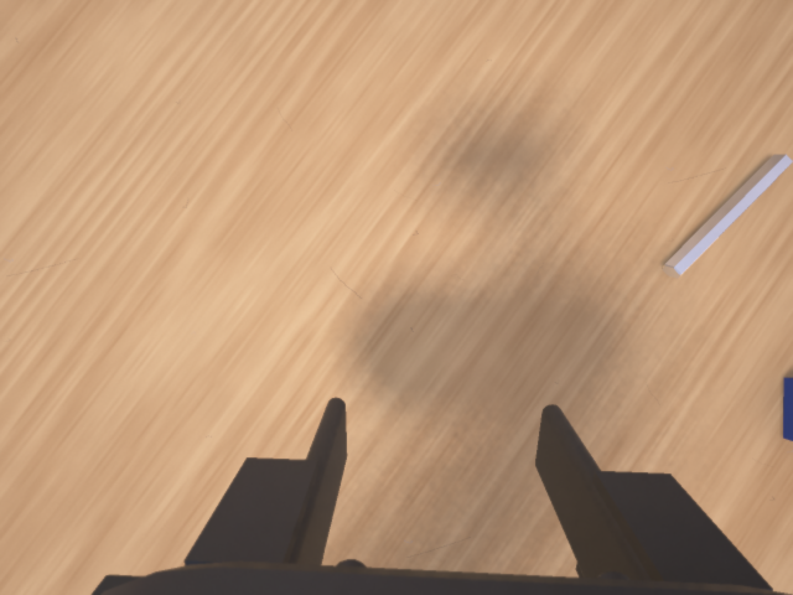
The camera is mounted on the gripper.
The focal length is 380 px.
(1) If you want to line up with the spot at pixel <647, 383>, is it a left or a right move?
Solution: Hmm, right.
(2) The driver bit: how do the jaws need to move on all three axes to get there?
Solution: Head 13.5 cm right, 5.6 cm up and 8.7 cm forward.
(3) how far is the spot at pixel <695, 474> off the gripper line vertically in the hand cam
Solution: Approximately 6.1 cm down.
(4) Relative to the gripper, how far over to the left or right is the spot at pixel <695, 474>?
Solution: 12.6 cm right to line up with the spot at pixel <695, 474>.
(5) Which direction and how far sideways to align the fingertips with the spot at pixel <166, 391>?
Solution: For the spot at pixel <166, 391>: 11.5 cm left.
